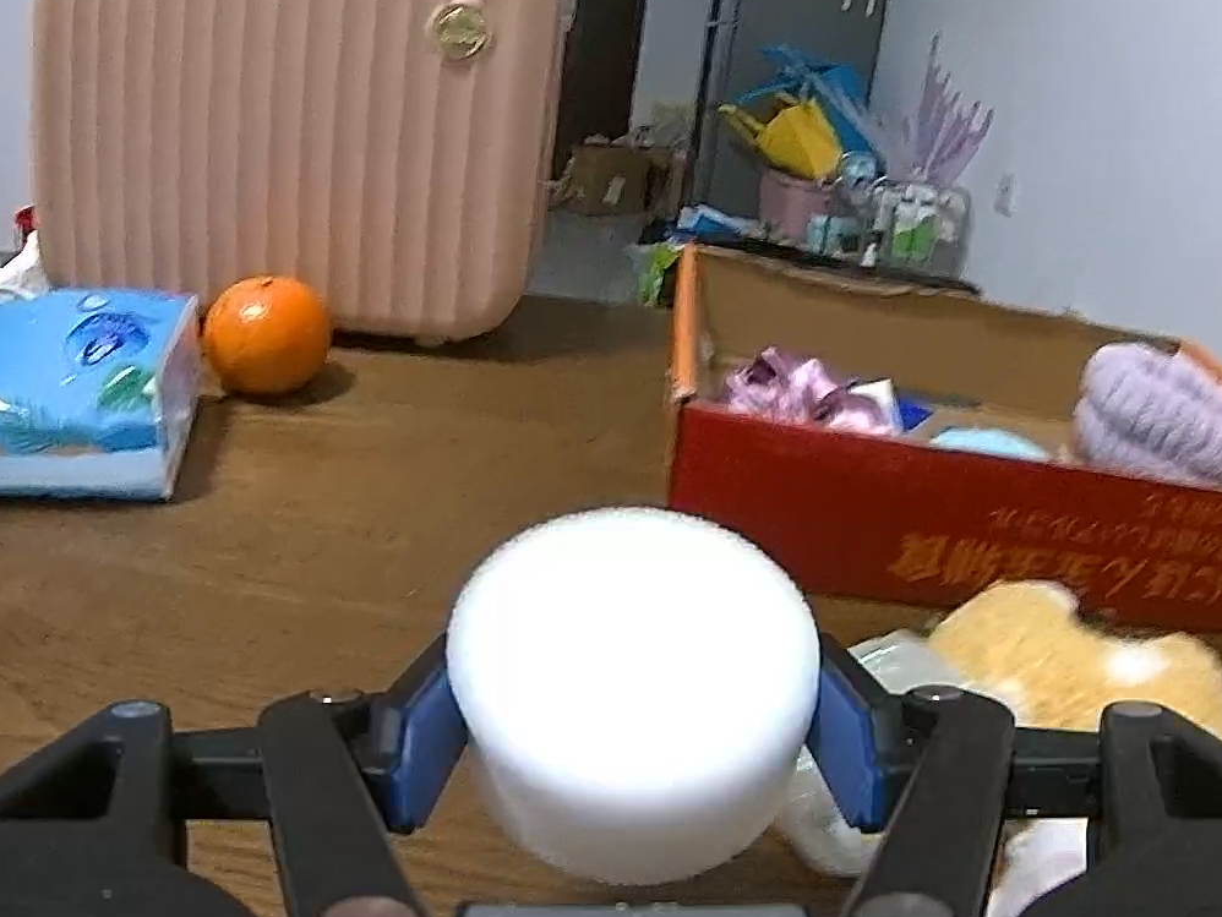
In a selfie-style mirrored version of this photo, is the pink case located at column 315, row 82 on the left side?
no
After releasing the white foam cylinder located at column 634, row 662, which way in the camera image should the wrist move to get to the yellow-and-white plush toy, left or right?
right
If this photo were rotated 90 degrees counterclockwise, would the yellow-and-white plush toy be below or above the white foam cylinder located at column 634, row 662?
above
